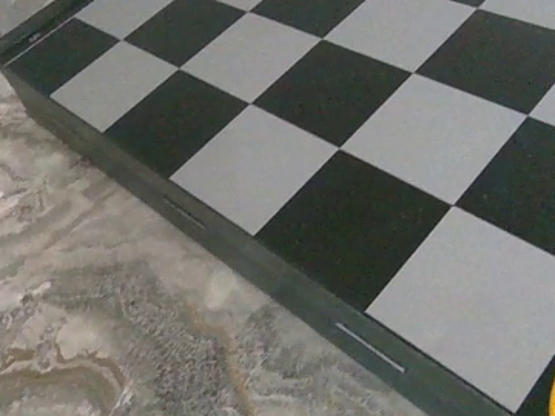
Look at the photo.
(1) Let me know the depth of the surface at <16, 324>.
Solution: It's roughly 22 cm from the lens.
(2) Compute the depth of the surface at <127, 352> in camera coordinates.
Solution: About 21 cm.
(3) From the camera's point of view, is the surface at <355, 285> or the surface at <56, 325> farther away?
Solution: The surface at <56, 325>, I'd say.
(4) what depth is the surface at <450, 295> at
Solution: Estimated at 15 cm.
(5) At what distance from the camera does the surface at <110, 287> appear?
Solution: The camera is 23 cm from the surface at <110, 287>.
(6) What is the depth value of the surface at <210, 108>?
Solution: Around 21 cm.
